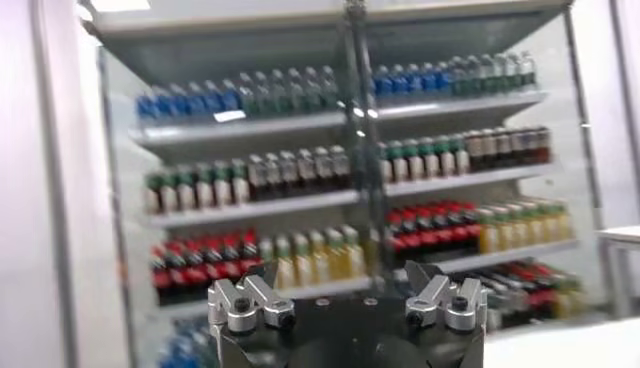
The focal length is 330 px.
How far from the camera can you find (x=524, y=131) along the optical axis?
1.510 metres

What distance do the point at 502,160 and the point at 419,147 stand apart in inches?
15.94

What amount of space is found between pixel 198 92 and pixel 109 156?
44.8 centimetres

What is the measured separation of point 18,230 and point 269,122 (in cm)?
154.1

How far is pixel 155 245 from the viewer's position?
1.385 meters

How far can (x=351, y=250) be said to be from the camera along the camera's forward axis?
136.5 cm

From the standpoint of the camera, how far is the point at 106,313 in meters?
1.847

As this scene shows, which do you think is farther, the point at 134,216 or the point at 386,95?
the point at 386,95

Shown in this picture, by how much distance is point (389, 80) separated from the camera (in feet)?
4.779

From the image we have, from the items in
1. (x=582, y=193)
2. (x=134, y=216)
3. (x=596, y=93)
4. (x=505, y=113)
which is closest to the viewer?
(x=134, y=216)

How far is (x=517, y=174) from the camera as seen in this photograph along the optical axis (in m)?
1.467

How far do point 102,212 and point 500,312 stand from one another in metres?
2.103

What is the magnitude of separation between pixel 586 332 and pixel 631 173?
228.8cm

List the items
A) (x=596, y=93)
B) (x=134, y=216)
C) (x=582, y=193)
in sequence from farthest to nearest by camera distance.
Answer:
1. (x=596, y=93)
2. (x=582, y=193)
3. (x=134, y=216)

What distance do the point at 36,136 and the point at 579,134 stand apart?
2709 millimetres

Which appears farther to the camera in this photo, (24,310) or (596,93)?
(596,93)

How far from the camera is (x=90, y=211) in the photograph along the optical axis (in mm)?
1858

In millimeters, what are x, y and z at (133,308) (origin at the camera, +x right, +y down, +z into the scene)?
(-679, 432, 1188)

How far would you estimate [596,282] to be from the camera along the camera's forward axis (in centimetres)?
151.6

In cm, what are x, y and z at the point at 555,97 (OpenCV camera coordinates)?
(106.4, -41.5, 147.8)

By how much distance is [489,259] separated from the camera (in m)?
1.397

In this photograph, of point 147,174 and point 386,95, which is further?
point 386,95

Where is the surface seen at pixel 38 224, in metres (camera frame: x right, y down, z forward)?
(-1.534, 0.191, 1.777)
